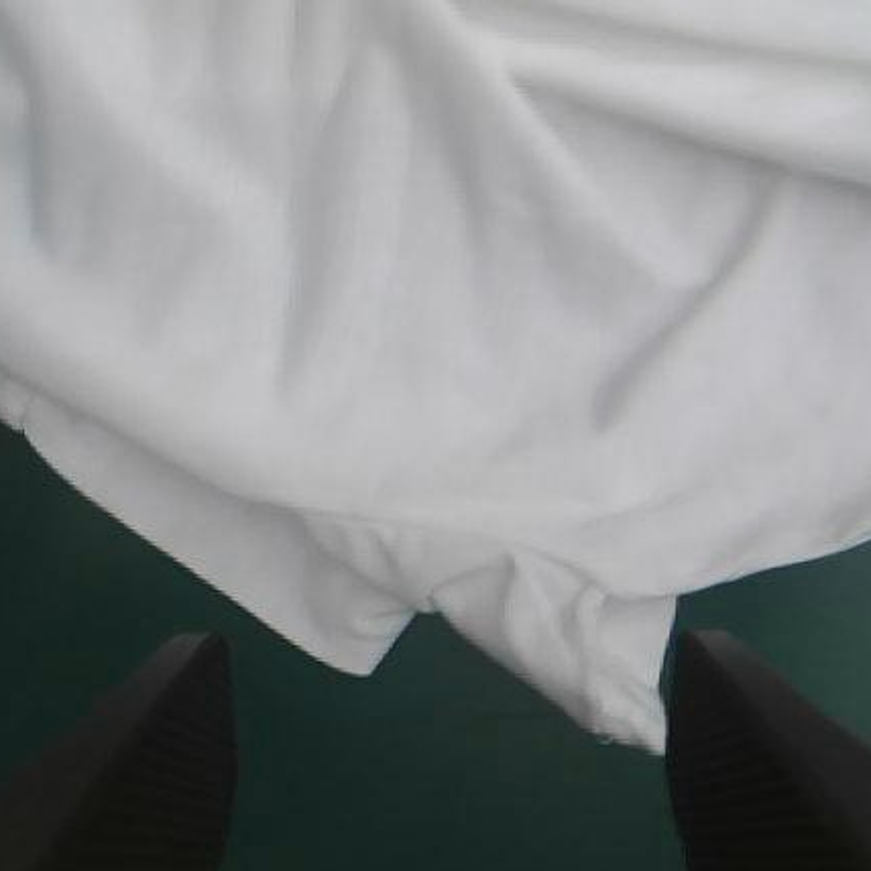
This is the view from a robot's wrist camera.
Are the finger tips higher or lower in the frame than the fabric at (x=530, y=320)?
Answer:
lower
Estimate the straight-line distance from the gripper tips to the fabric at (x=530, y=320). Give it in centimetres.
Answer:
about 18 centimeters
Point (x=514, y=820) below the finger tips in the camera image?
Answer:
yes
